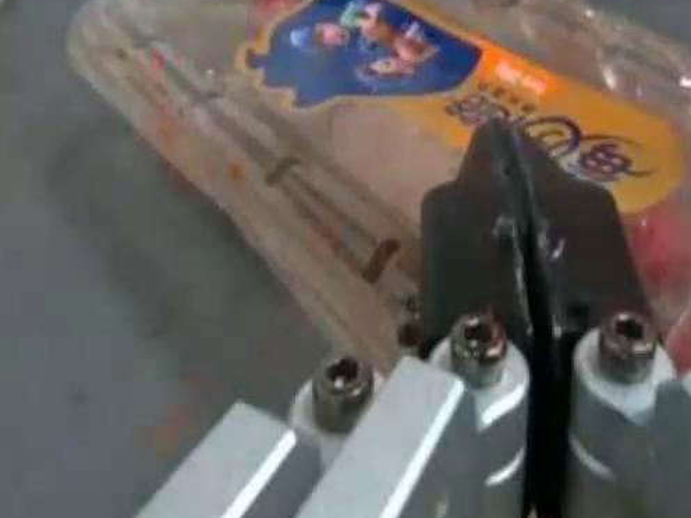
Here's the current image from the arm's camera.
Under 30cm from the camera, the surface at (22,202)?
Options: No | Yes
Yes
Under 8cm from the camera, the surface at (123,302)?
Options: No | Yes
No
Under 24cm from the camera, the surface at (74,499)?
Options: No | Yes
Yes
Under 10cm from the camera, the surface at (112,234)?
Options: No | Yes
No
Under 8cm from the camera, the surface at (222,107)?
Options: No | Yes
No
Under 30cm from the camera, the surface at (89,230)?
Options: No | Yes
Yes
